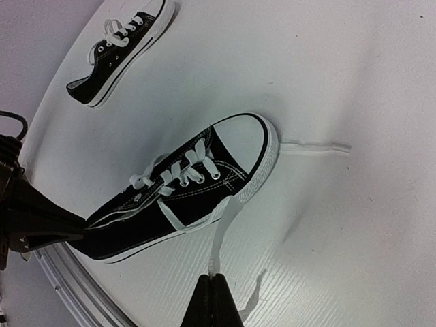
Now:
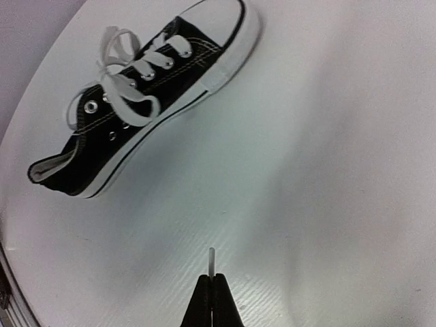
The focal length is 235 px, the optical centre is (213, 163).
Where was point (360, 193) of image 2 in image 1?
[222, 55]
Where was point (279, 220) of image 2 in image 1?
[185, 78]
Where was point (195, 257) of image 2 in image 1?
[149, 109]
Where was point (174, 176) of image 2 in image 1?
[140, 80]
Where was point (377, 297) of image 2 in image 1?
[243, 97]
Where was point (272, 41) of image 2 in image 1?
[183, 15]
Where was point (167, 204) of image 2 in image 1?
[136, 93]
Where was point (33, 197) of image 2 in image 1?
[60, 134]
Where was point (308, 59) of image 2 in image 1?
[198, 17]
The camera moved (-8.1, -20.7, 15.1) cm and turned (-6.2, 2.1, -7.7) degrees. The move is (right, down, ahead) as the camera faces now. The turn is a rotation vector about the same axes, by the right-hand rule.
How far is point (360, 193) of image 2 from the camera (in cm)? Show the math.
Match in image 1: (222, 55)
Lens distortion: too large to triangulate
Depth ~ 14.5 cm
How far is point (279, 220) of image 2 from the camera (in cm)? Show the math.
Match in image 1: (185, 78)
Lens distortion: too large to triangulate
Depth ~ 16.2 cm
